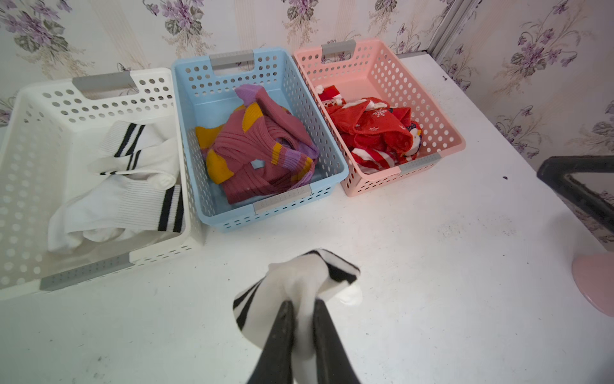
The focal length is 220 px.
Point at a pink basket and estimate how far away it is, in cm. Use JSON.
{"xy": [372, 75], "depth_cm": 51.9}
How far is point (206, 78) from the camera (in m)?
0.409
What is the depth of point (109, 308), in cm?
28.0
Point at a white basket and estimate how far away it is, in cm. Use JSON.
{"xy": [60, 123], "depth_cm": 36.4}
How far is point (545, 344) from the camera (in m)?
0.317
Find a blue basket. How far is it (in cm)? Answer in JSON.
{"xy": [208, 100], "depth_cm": 44.1}
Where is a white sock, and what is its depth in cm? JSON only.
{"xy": [122, 203], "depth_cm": 28.4}
